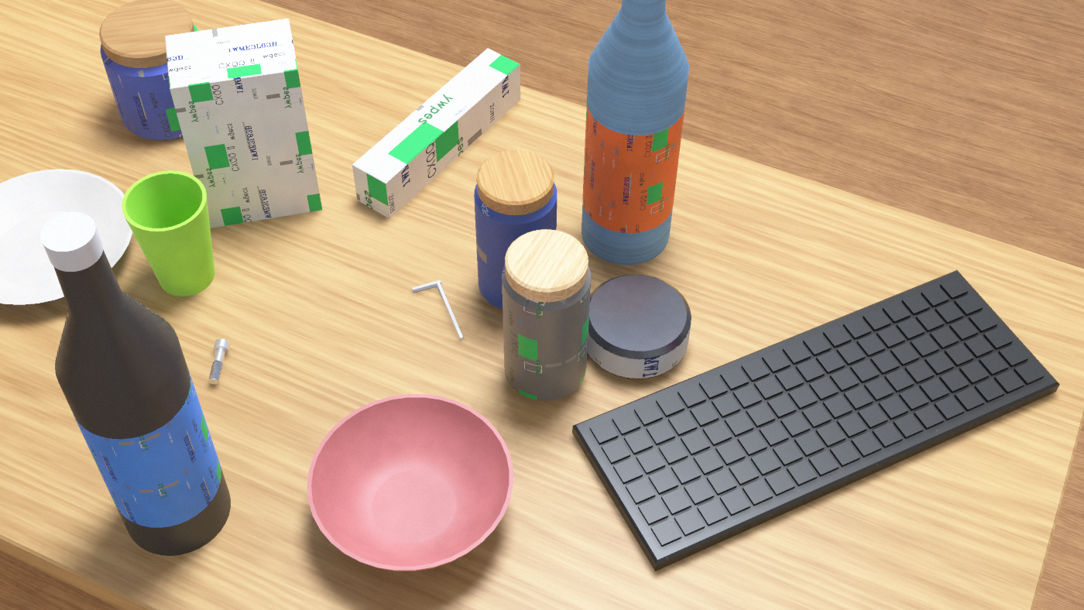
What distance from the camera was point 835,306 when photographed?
43.54 inches

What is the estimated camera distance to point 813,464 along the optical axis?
0.989 metres

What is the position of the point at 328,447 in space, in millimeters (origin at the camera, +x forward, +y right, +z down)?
(972, -154, 103)

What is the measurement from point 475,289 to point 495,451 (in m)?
0.184

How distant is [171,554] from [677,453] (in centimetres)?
37.2

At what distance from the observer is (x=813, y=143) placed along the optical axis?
2.227 m

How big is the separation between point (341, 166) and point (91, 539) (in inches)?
15.91

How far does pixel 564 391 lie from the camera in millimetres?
1033

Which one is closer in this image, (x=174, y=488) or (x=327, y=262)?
(x=174, y=488)

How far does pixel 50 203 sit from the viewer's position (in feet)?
3.816

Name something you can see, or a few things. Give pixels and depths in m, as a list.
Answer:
- jar (143, 64): 1.152 m
- box (244, 121): 1.073 m

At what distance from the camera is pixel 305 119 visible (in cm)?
108.7

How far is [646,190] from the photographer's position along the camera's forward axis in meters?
1.065

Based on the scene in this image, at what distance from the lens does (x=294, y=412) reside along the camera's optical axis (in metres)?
1.035

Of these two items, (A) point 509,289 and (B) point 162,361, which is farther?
(A) point 509,289

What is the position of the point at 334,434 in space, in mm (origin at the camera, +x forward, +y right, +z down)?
(975, -151, 94)

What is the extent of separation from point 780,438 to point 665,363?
0.352 ft

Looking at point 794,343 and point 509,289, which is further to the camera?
point 794,343
